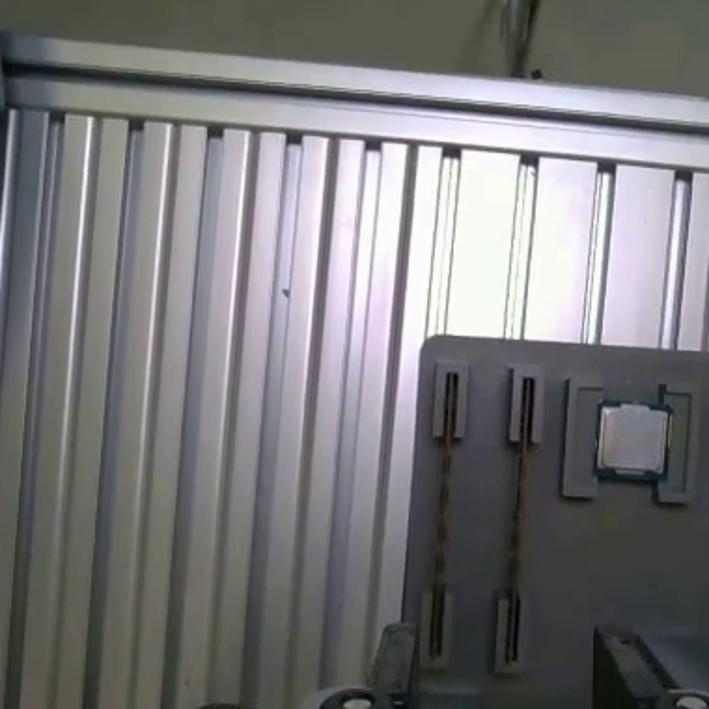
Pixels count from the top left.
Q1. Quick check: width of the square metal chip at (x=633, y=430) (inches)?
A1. 1.4 in.

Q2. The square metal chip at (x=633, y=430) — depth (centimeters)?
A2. 35.4 cm.

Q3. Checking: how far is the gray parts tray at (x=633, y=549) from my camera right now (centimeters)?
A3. 36.7 cm.

